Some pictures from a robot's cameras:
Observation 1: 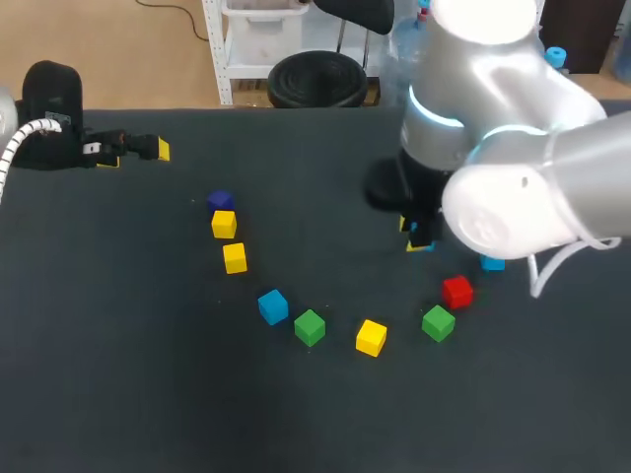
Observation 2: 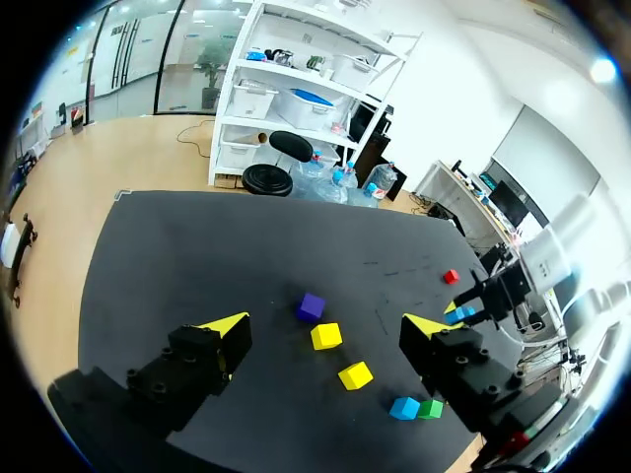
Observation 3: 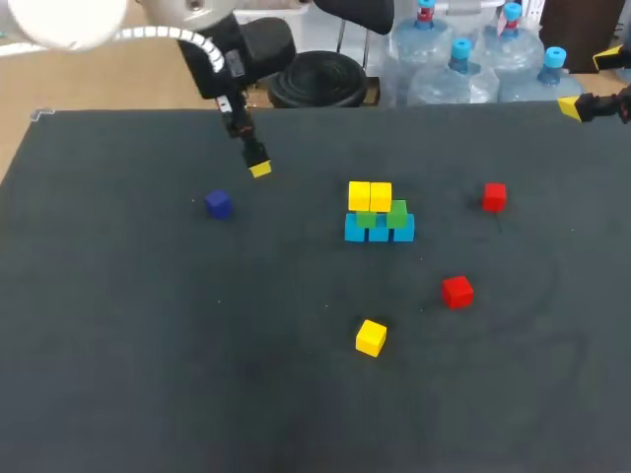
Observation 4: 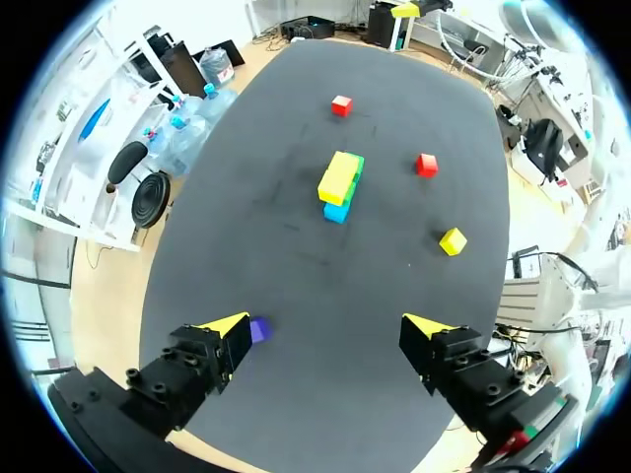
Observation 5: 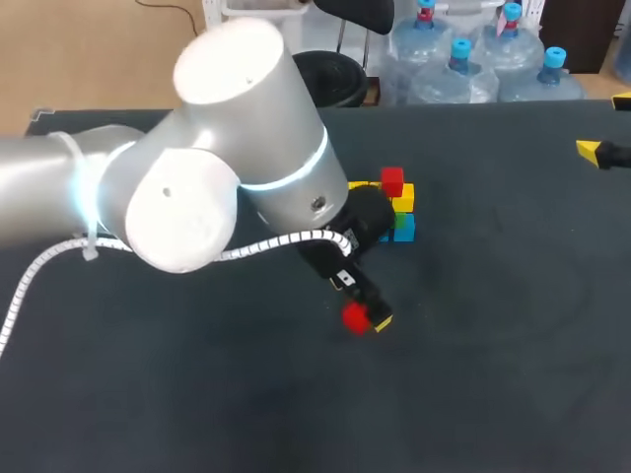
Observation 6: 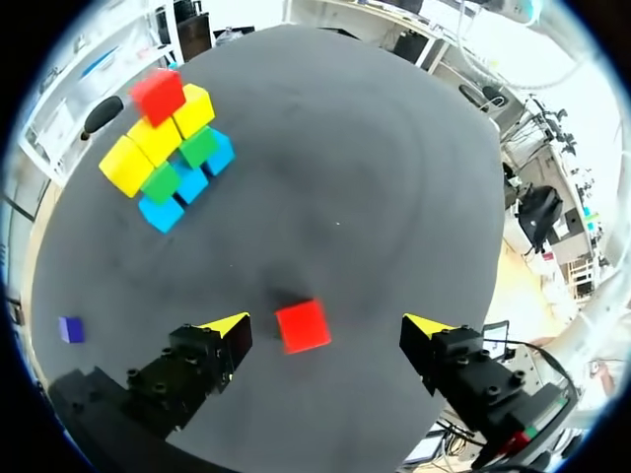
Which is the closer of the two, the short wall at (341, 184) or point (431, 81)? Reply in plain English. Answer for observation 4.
The short wall at (341, 184) is nearer.
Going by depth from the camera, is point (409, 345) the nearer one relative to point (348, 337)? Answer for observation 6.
yes
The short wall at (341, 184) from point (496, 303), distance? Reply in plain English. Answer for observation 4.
Estimated: 14.3 inches.
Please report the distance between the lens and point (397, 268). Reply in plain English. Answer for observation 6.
The depth is 7.2 inches.
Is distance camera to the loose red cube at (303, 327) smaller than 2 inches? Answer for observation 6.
no
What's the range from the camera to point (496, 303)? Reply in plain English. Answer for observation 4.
I'd estimate 11.1 inches.
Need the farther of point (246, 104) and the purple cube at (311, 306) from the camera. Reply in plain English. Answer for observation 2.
Point (246, 104), it's more distant.
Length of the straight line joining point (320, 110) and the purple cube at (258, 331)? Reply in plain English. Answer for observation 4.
About 16.6 inches apart.
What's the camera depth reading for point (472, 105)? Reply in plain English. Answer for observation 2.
About 66.8 inches.
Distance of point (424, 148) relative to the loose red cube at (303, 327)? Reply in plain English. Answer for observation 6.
Looks like 10.4 inches.
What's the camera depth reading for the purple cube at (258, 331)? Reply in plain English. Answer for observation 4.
10.4 inches or so.
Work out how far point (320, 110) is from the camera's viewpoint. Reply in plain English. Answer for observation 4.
Around 14.6 inches.
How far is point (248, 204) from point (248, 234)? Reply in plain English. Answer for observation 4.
About 2.1 inches, straight-line.
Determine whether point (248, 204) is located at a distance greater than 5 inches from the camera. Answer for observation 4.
yes
